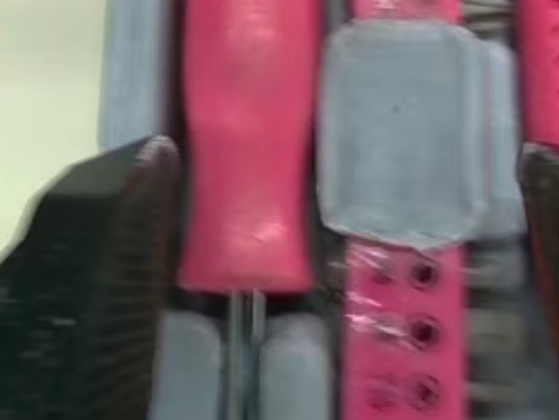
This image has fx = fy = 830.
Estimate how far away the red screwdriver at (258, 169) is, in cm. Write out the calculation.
Physical span ~ 1.6 cm
Opposite edges: (192, 168), (306, 170)
Span in pixels = sqrt((306 - 192)**2 + (170 - 168)**2) = 114 px
Distance from the camera = focal length * physical span / span in pixels = 830 * 1.6 / 114 = 11.6 cm
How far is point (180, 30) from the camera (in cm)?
12.9
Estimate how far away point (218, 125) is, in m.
0.117
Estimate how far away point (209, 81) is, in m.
0.119
